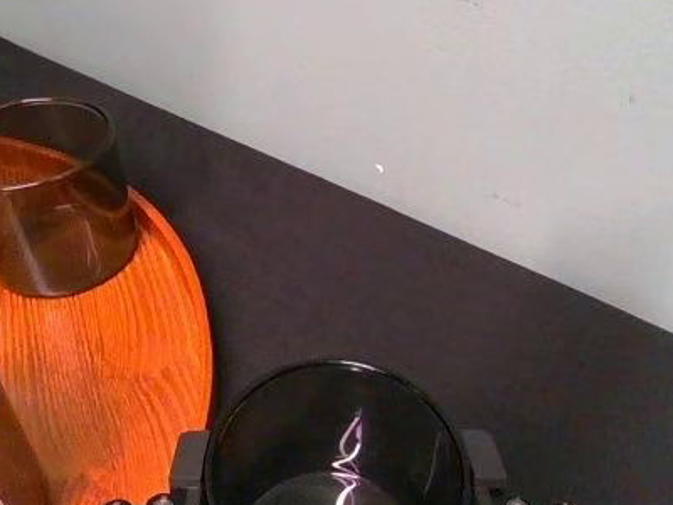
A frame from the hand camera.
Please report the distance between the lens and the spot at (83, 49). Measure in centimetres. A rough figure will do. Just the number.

45

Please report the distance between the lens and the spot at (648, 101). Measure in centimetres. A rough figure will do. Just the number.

25

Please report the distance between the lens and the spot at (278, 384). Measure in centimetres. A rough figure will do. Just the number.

18

